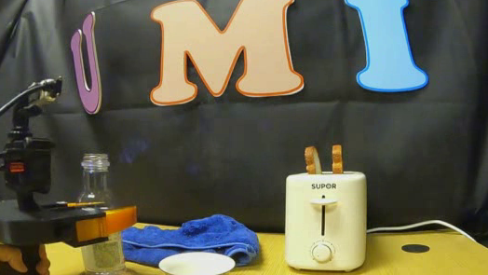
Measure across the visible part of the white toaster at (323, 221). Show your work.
Real size ≈ 12.3 cm
Opposite edges: (285, 221), (365, 221)
Size in pixels = 365 − 285 = 80 px
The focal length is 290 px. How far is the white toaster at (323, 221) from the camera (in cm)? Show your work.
Distance = focal length × real size / size in pixels = 290 × 12.3 / 80 = 44.6 cm
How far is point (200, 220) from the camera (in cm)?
56.1
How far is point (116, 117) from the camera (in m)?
0.752
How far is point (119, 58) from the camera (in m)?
0.742
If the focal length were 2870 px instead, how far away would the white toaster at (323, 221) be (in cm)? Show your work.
Distance = focal length × real size / size in pixels = 2870 × 12.3 / 80 = 441.3 cm
